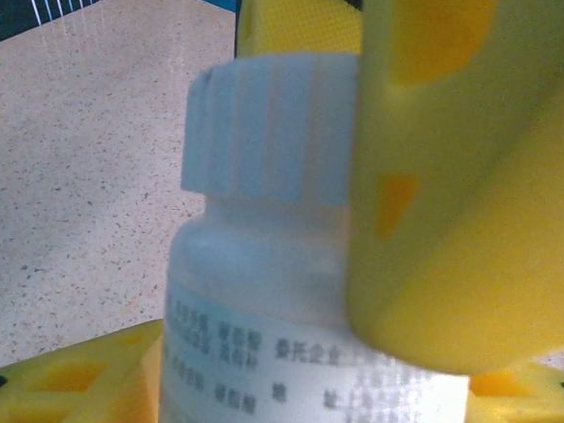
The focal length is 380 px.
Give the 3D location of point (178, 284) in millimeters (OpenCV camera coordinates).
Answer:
(-13, 9, 47)

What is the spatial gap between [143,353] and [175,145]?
0.344 meters

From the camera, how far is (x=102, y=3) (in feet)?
1.780

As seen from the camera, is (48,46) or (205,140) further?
(48,46)

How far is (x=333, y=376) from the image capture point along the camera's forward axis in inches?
1.47

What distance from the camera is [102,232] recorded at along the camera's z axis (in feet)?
1.000

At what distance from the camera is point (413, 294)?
0.095ft

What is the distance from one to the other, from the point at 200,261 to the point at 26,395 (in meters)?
0.037

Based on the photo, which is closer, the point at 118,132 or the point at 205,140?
the point at 205,140

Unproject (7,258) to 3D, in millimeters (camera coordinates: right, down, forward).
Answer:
(-205, 35, 275)

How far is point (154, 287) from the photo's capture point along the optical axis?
285 mm

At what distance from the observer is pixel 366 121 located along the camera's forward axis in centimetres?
3.3

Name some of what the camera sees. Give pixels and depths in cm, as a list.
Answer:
- bottle [256, 292]: 3.9 cm

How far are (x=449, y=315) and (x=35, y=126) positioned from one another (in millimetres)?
430

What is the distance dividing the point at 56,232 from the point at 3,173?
3.33 inches

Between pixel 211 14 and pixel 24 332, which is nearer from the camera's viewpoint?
pixel 24 332

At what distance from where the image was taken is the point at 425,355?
0.033 metres

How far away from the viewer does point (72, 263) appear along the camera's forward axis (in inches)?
11.14
